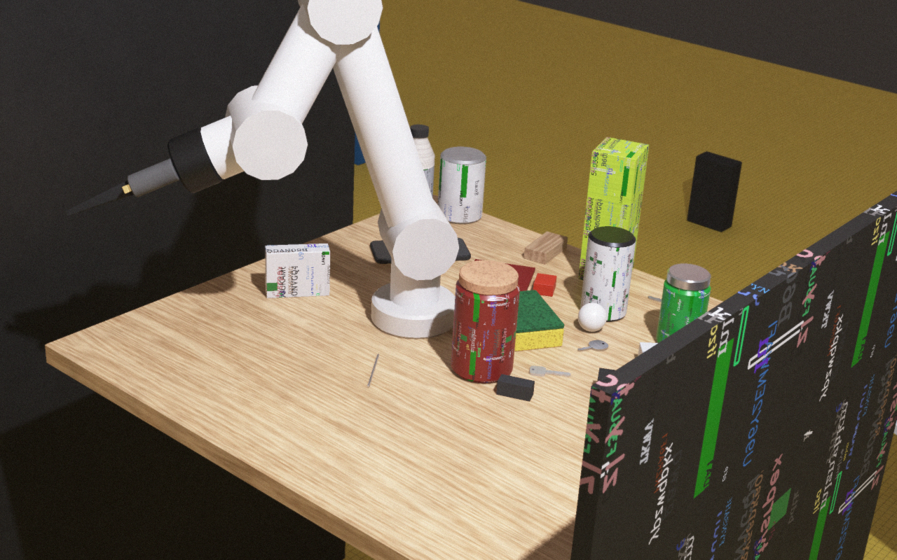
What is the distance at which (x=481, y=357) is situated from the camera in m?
1.616

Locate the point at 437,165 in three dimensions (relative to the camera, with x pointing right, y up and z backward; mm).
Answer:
(-41, 431, -4837)

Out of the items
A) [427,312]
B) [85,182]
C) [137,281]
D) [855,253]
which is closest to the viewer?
[855,253]

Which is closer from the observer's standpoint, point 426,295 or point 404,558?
point 404,558

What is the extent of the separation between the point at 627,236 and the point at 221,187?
27.42 inches

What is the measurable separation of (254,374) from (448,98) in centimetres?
406.3

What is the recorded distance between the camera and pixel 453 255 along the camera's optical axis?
170.1 centimetres

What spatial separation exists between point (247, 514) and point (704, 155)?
248.3cm

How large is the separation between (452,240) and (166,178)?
0.379 meters

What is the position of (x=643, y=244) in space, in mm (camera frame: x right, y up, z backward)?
(649, 118, -4276)

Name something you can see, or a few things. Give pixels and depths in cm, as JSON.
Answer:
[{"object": "sponge", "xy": [537, 323], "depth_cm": 172.1}, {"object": "jar", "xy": [485, 320], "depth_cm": 159.3}]

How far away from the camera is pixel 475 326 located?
1599mm

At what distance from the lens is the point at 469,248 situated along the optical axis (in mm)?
2012

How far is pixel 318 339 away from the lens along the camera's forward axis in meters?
1.720

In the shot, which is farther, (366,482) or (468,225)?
(468,225)

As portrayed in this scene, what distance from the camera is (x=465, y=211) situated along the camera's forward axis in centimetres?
208.2

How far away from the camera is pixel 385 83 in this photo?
1.593 m

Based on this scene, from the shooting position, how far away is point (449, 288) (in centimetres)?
188.1
